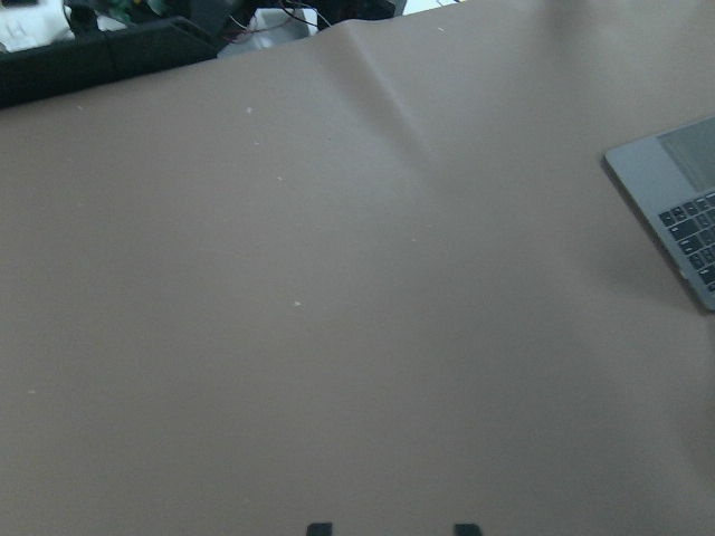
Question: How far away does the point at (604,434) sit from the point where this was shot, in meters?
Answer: Its depth is about 0.472 meters.

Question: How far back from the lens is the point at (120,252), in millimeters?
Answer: Looks like 452 millimeters.

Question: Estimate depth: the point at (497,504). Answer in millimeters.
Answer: 429 millimeters, roughly.

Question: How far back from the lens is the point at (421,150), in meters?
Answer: Roughly 0.563 meters.

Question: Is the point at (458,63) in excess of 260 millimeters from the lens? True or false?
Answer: True

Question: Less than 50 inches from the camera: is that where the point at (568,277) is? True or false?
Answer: True

